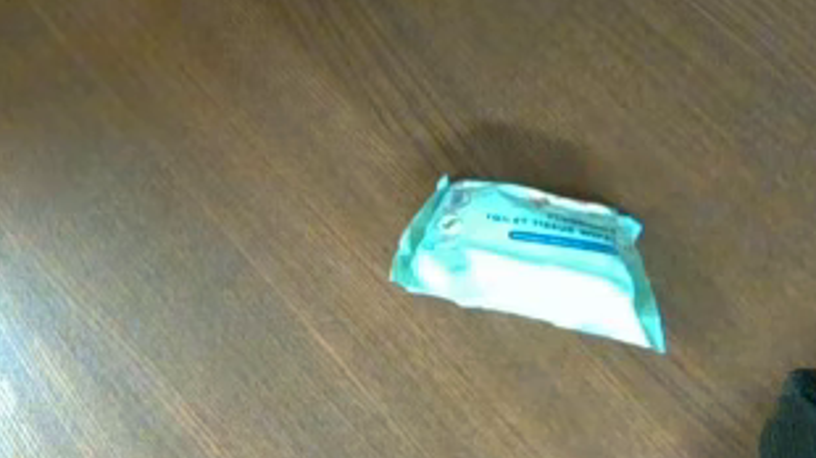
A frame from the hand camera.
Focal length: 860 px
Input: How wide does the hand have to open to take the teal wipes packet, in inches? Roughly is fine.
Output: ~2 inches
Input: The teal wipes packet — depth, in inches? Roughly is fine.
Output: ~15 inches
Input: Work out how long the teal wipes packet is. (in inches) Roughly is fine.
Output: ~4 inches
